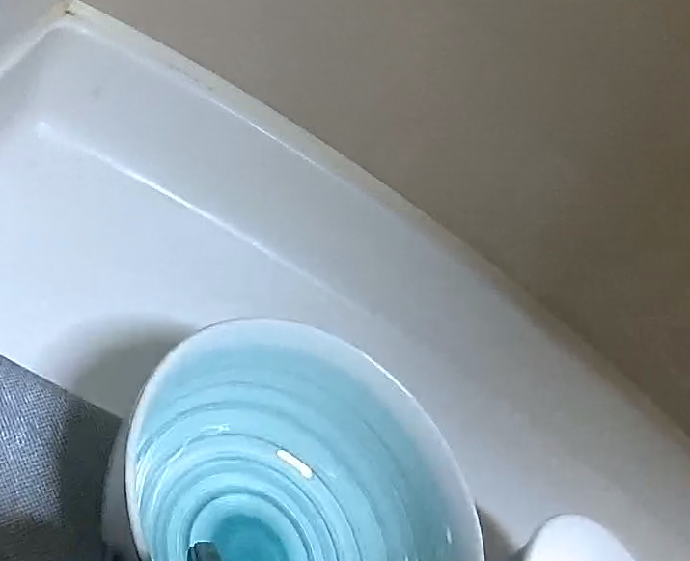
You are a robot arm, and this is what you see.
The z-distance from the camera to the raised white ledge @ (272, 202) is 33 centimetres.
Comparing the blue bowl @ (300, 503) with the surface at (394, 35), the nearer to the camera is the blue bowl @ (300, 503).
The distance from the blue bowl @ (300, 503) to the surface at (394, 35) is 20 centimetres.
